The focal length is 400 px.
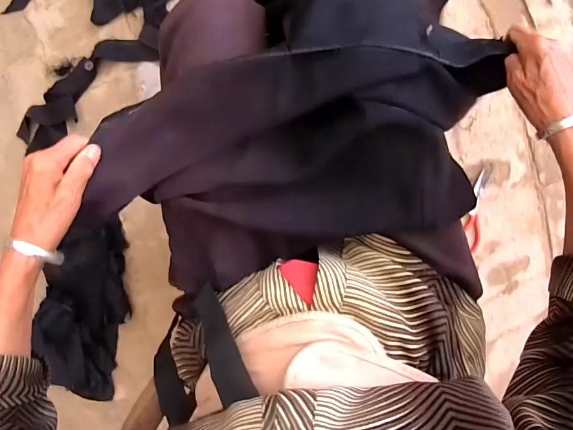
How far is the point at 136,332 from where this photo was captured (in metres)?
0.886

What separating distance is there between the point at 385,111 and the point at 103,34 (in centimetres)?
71.9

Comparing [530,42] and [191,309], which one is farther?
[191,309]

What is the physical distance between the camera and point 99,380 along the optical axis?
875 mm

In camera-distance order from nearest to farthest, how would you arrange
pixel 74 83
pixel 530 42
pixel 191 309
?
pixel 530 42
pixel 191 309
pixel 74 83

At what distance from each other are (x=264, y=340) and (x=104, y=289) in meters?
0.612

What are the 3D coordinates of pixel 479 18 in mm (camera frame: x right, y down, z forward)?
(419, -428, 720)

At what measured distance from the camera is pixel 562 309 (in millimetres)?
296

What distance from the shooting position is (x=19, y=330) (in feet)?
0.940

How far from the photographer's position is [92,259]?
79.6 cm

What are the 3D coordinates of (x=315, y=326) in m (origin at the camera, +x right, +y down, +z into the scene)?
(0.024, 0.094, 0.327)

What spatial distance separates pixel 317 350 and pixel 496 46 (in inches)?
13.17

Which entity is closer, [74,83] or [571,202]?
[571,202]

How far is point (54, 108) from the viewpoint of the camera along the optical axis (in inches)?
30.43

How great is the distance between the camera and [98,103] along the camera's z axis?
77.4cm

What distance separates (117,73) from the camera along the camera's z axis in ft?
2.502

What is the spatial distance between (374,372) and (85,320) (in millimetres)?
764

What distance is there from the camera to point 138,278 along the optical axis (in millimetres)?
857

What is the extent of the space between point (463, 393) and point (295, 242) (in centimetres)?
22.0

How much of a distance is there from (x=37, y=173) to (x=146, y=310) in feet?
2.133

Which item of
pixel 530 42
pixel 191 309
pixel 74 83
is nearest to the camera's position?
pixel 530 42

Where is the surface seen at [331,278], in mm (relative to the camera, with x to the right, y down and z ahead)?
(39, 54, 339)
